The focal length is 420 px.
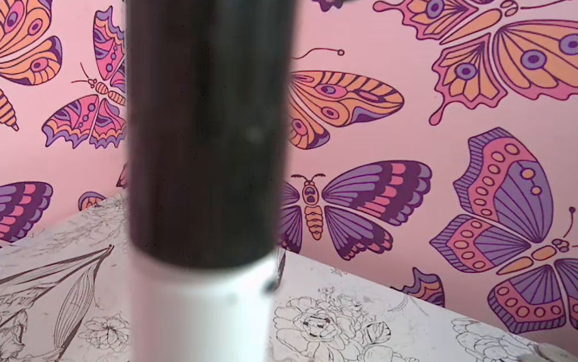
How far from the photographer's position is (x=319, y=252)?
71.0 centimetres

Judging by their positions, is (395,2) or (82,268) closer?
(82,268)

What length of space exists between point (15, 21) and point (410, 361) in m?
0.622

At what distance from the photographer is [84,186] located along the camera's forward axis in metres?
0.680

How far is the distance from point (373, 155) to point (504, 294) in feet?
0.768

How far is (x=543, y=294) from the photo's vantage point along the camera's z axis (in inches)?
23.90

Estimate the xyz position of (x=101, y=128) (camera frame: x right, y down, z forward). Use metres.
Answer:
(-0.330, -0.087, 0.695)

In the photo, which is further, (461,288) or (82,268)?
(461,288)

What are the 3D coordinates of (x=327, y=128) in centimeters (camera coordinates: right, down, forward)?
(4.6, -7.0, 65.3)

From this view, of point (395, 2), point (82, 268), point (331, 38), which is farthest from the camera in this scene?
point (331, 38)

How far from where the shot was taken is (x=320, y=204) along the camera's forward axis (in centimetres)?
68.8

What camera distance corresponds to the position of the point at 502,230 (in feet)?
1.979

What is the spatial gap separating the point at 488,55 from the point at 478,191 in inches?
5.95

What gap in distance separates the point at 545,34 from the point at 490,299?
30.6cm

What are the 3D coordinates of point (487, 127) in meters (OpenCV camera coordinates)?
(0.221, -0.057, 0.578)

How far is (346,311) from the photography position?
557 millimetres

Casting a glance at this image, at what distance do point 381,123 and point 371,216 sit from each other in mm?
125

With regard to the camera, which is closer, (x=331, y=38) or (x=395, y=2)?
(x=395, y=2)

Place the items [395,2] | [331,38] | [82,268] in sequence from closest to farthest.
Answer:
[82,268], [395,2], [331,38]

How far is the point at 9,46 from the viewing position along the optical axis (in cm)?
50.7

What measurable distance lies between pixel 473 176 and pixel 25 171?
0.609 meters

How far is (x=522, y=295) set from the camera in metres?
0.617

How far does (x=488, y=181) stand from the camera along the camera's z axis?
1.947ft
